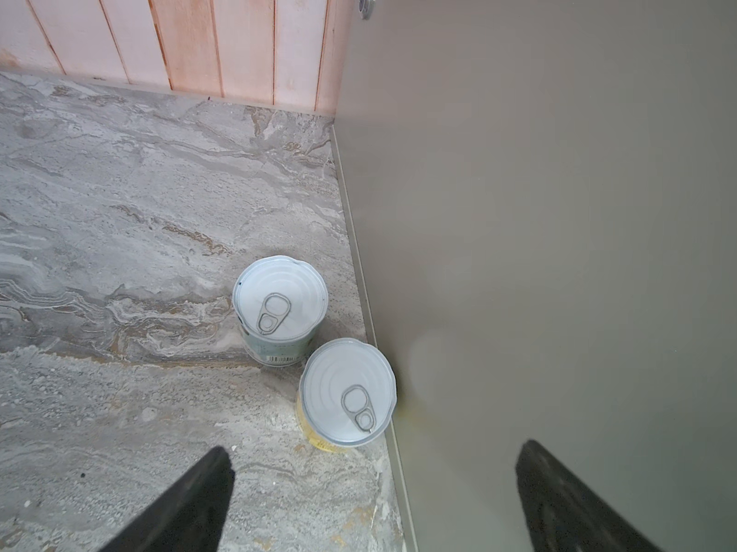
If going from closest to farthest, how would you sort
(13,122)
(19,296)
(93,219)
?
1. (19,296)
2. (93,219)
3. (13,122)

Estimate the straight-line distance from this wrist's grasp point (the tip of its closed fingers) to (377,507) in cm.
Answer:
20.5

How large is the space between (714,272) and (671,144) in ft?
0.112

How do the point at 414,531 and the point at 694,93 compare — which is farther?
the point at 414,531

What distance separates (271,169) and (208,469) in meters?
0.373

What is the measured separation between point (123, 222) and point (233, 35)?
27.0 cm

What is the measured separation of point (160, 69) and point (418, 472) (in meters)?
0.548

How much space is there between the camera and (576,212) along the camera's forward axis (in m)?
0.111

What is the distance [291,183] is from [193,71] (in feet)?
0.700

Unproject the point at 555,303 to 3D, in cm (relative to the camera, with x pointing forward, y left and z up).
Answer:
(12.2, -7.5, -1.1)

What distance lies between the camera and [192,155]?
379 mm

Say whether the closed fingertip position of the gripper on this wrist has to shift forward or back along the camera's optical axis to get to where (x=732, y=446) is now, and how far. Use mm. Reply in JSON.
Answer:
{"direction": "back", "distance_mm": 18}

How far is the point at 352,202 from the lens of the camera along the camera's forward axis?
1.211 feet

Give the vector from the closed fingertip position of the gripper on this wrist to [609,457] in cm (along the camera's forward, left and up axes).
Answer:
(1.0, -8.2, -0.5)

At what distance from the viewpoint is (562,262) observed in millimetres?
118

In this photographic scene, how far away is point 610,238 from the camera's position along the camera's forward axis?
3.97 inches

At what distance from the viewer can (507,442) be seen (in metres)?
0.148

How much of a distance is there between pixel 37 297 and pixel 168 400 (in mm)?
141

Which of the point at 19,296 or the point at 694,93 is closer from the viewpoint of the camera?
the point at 694,93

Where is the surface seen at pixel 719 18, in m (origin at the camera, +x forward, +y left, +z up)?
(0.075, -0.085, 0.058)

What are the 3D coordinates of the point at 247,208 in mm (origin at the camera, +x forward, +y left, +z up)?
(363, 140, 73)

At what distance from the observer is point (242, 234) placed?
0.344 meters

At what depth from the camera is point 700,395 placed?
81 mm

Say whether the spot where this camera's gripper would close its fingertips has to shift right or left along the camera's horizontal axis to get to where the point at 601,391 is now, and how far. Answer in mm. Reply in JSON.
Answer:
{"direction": "right", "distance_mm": 81}

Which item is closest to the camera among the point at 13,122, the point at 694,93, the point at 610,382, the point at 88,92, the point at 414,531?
the point at 694,93

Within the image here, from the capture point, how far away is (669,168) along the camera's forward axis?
3.35 inches

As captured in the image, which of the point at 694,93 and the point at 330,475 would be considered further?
the point at 330,475
